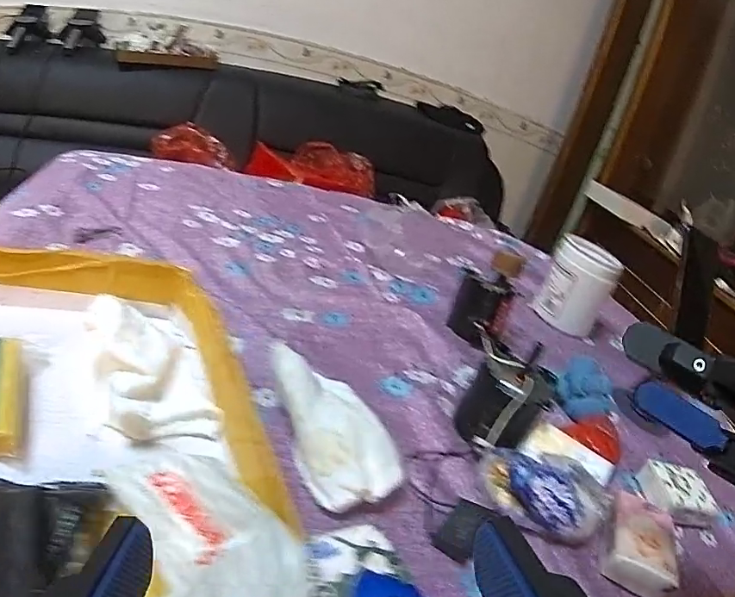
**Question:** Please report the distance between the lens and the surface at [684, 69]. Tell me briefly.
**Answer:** Looking through the camera, the surface at [684, 69] is about 146 centimeters away.

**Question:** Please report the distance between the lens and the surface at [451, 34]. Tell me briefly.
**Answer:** Looking through the camera, the surface at [451, 34] is about 179 centimeters away.

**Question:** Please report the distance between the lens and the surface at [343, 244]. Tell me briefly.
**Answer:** Looking through the camera, the surface at [343, 244] is about 64 centimeters away.

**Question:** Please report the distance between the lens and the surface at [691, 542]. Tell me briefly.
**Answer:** Looking through the camera, the surface at [691, 542] is about 35 centimeters away.

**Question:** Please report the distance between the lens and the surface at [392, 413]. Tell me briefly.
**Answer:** Looking through the camera, the surface at [392, 413] is about 37 centimeters away.

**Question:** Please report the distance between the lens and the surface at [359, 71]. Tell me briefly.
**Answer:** Looking through the camera, the surface at [359, 71] is about 177 centimeters away.

